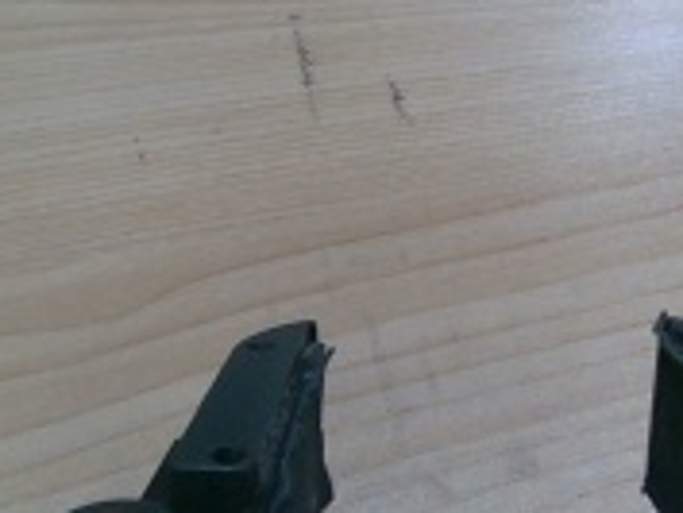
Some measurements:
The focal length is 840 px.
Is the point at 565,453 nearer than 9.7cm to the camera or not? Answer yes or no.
No
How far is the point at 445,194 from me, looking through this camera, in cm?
Approx. 19.4cm
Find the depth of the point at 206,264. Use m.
Approx. 0.185m
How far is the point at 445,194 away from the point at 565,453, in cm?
Approx. 6.8cm
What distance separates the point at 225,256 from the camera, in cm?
Approx. 18.6cm
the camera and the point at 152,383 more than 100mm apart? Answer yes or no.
Yes
